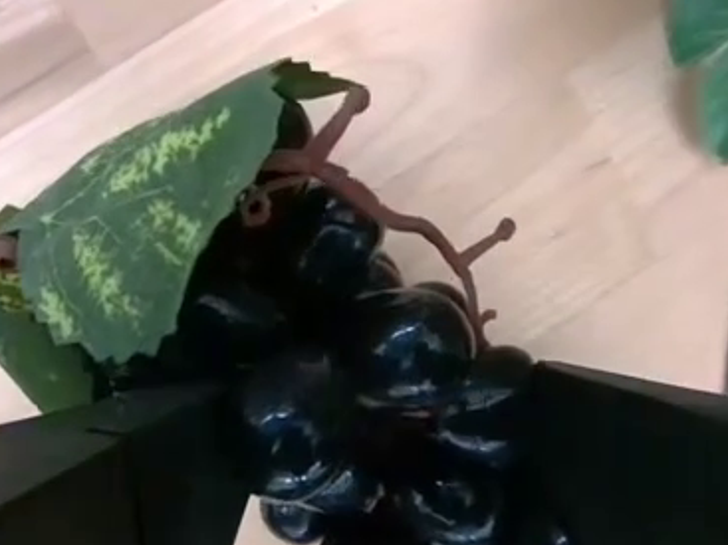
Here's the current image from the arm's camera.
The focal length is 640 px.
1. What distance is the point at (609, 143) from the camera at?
I'd say 0.151 metres.
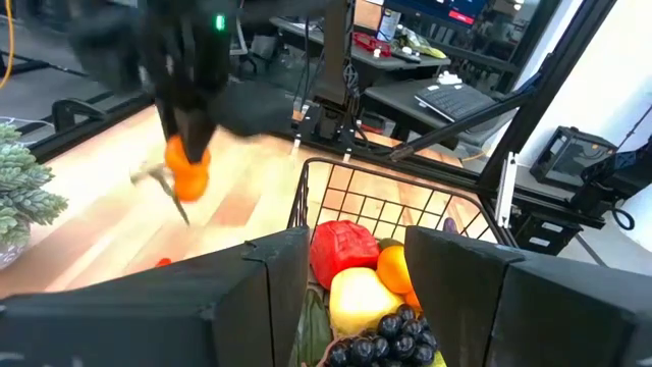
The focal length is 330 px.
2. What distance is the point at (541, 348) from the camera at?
I'd say 0.053 metres.
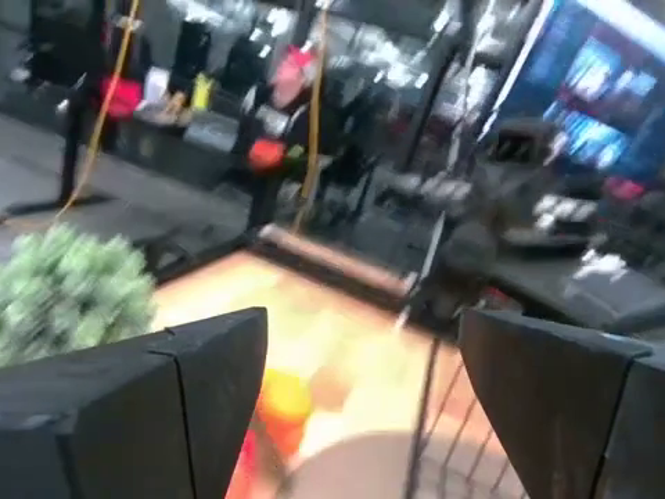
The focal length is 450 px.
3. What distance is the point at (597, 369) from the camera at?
I'd say 0.068 metres.
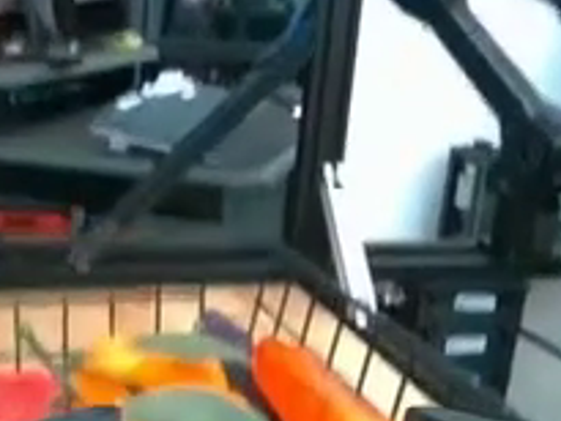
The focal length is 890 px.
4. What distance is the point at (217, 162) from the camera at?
I'd say 1.027 metres.
